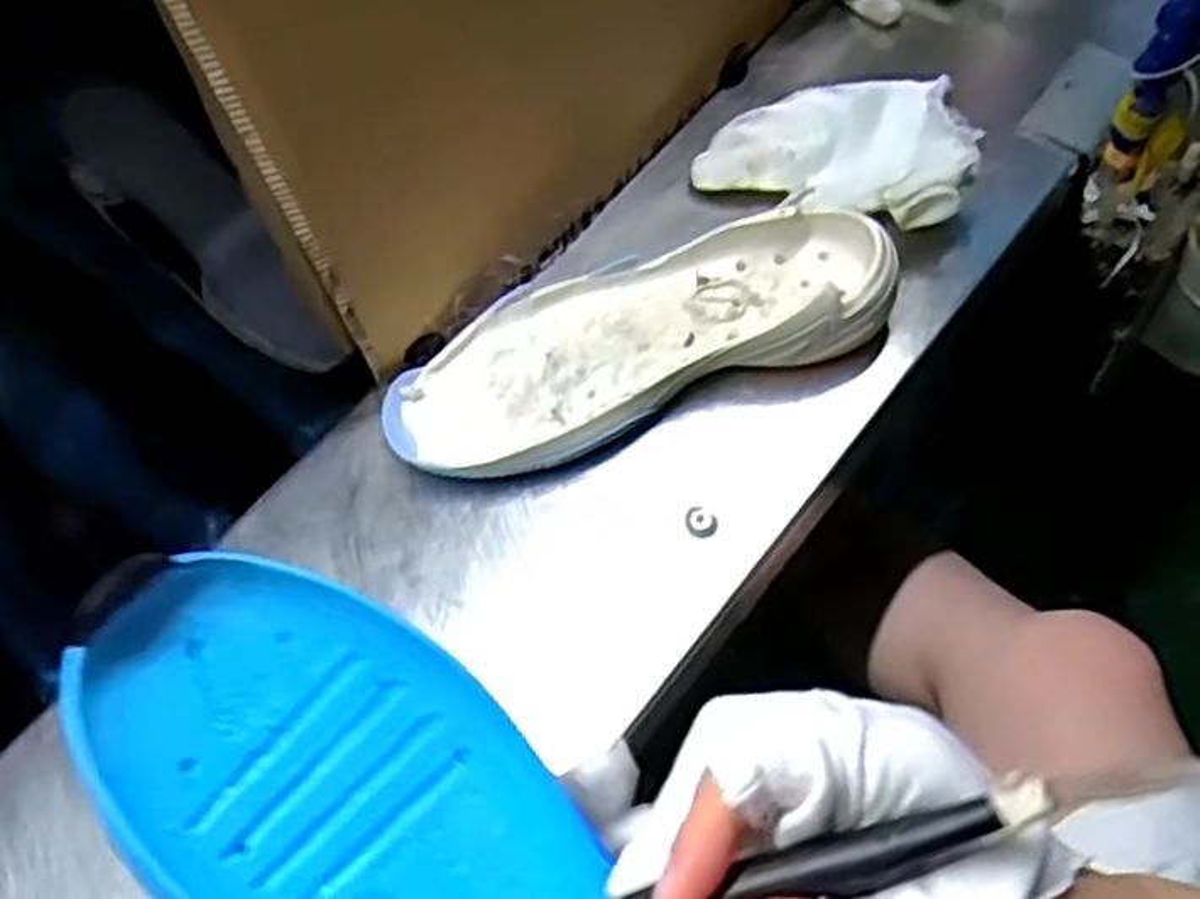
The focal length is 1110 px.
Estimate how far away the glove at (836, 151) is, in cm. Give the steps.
Edge pixels: (691, 173), (980, 149)
Real size ≈ 17.5 cm
Size in pixels = √((980 - 691)² + (173 - 149)²) = 290 px
Distance from the camera = focal length × real size / size in pixels = 1110 × 17.5 / 290 = 67.0 cm
